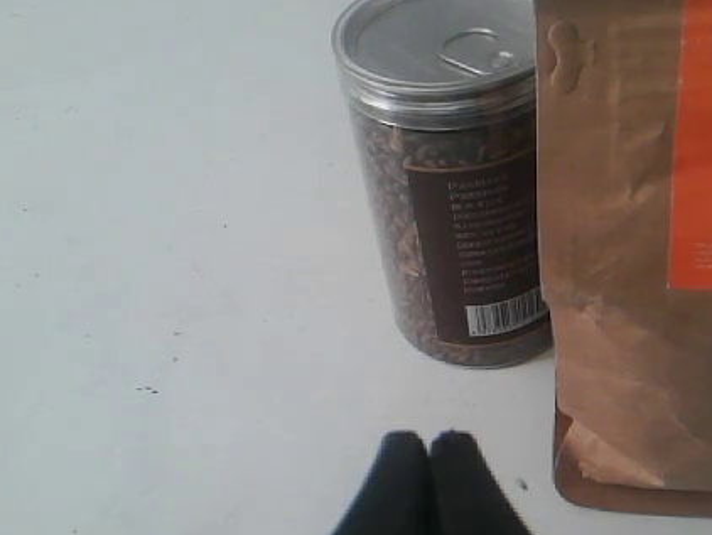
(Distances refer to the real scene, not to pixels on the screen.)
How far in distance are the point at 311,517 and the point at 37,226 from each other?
0.232m

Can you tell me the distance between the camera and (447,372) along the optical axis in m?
0.312

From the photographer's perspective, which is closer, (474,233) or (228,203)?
(474,233)

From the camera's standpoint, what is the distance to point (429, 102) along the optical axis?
0.735 ft

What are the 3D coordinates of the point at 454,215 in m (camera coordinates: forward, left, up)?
(0.254, -0.030, 0.016)

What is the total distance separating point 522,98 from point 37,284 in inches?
10.23

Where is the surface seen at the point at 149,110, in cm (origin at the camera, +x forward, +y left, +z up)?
(49.8, 12.0, 9.2)

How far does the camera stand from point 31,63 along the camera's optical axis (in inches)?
22.43

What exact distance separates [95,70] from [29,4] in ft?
0.475

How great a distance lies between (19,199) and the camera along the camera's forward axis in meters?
0.448

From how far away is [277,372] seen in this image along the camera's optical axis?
1.072 feet

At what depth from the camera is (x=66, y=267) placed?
0.399m

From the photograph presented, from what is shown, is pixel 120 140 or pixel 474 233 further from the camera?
pixel 120 140

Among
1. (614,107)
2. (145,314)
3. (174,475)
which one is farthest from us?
(145,314)

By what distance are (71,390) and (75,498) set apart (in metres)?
0.053

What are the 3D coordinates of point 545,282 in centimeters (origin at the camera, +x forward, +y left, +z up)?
(21.3, -4.9, -0.4)

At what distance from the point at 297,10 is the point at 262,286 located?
0.271 meters

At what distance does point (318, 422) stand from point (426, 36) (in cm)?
14.3

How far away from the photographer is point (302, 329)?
0.342 m

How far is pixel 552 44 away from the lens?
0.578 ft

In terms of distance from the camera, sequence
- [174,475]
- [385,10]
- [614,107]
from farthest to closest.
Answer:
[174,475] > [385,10] > [614,107]

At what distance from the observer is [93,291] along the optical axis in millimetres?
382

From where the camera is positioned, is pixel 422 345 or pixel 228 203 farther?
pixel 228 203
